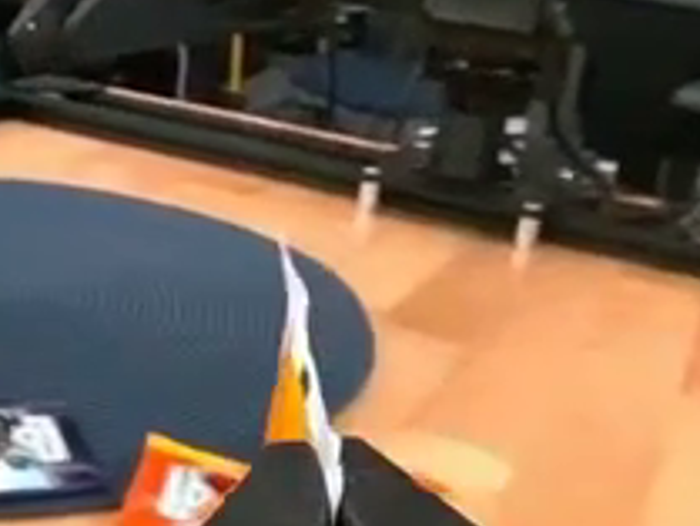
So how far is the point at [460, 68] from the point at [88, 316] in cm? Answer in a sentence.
The point at [460, 68] and the point at [88, 316] sit about 32.1 centimeters from each other.
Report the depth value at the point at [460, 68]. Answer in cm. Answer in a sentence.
From the look of it, the point at [460, 68] is 71.2 centimeters from the camera.
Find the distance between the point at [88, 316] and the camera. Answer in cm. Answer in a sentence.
The distance between the lens and the point at [88, 316] is 50.0 centimeters.
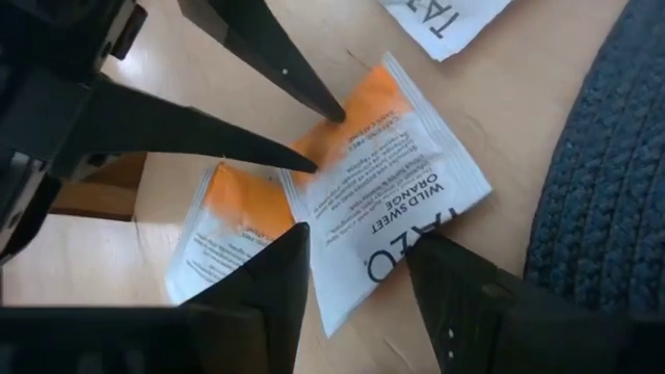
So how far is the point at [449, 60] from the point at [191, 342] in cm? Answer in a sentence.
The point at [449, 60] and the point at [191, 342] sit about 11.3 centimeters from each other.
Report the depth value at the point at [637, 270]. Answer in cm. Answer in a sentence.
From the look of it, the point at [637, 270] is 7.6 centimeters from the camera.
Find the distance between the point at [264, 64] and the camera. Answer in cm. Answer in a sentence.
The distance between the lens and the point at [264, 64] is 11.7 centimeters.
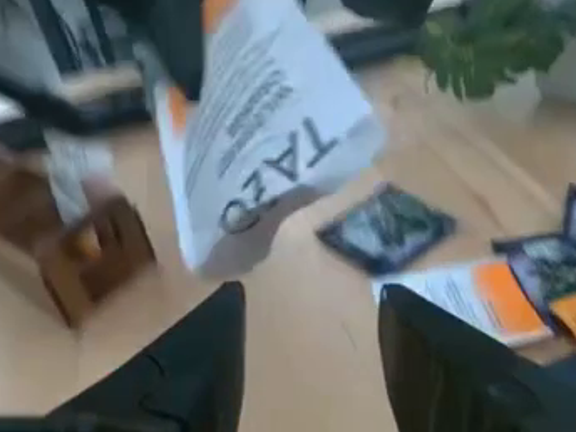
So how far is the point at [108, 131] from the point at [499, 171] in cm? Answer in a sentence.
The point at [108, 131] and the point at [499, 171] sit about 38.8 centimeters from each other.
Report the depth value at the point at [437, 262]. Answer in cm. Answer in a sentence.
From the look of it, the point at [437, 262] is 35.1 centimeters from the camera.
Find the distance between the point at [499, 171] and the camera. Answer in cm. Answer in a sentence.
The distance between the lens and the point at [499, 171] is 41.3 centimeters.
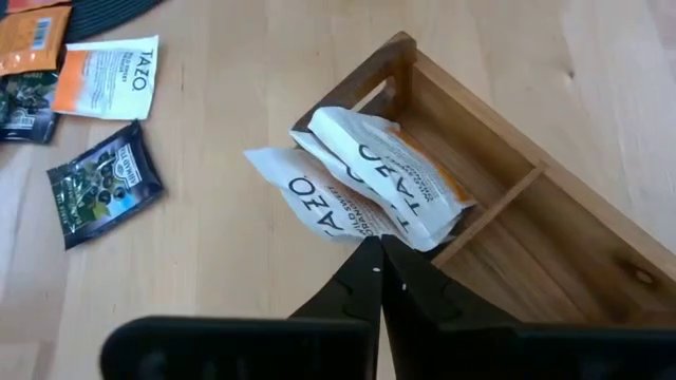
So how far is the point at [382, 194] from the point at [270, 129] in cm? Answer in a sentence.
The point at [382, 194] and the point at [270, 129] sit about 12.4 centimeters from each other.
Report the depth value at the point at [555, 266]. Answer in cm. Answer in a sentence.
From the look of it, the point at [555, 266] is 17.2 centimeters from the camera.
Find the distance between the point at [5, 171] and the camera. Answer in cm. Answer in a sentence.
The distance between the lens and the point at [5, 171] is 24.8 centimeters.
